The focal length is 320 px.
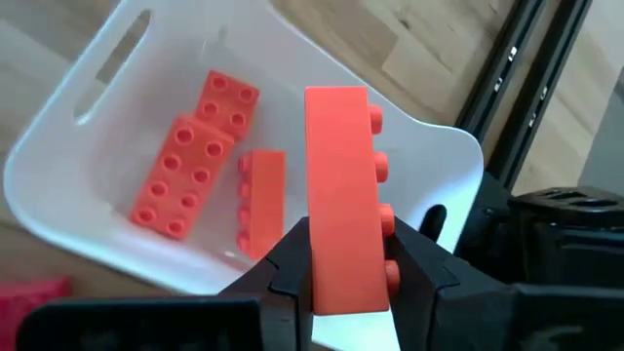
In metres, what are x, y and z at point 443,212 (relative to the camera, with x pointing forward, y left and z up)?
(0.217, -0.086, -0.024)

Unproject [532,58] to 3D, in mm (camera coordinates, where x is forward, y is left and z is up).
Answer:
(315, -216, 119)

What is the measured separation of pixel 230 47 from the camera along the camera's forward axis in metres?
0.210

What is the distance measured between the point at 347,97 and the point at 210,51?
0.147m

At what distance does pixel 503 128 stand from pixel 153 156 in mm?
305

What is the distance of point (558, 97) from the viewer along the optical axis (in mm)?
345

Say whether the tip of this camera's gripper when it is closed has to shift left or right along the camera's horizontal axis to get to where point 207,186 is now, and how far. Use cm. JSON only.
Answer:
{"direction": "left", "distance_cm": 7.1}

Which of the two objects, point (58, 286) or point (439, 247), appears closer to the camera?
point (439, 247)

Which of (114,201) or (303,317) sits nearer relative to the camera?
(303,317)

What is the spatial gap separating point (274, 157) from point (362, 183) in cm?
10.5

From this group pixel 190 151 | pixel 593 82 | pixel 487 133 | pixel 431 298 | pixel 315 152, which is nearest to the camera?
pixel 431 298

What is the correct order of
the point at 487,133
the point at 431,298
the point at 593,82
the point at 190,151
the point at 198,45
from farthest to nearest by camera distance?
the point at 593,82, the point at 487,133, the point at 198,45, the point at 190,151, the point at 431,298

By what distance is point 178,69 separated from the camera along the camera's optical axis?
198 millimetres

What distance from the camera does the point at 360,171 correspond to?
0.090m

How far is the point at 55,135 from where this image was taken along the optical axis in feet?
0.388

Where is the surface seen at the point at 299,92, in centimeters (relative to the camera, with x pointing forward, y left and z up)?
(22.9, 1.3, 6.2)

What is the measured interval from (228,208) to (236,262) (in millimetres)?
37

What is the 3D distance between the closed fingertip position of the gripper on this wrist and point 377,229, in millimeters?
25

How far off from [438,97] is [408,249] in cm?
23.6

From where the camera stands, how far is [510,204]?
179 mm

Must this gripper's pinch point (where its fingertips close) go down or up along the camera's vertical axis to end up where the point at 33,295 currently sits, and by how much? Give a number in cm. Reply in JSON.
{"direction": "down", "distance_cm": 4.3}

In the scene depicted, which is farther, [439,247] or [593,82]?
[593,82]

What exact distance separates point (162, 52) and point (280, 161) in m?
0.101

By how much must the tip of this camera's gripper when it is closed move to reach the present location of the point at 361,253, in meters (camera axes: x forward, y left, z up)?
(-0.026, -0.001, -0.002)

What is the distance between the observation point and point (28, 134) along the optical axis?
10.4 centimetres

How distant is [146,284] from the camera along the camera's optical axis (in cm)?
19.1

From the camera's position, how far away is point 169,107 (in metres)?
0.197
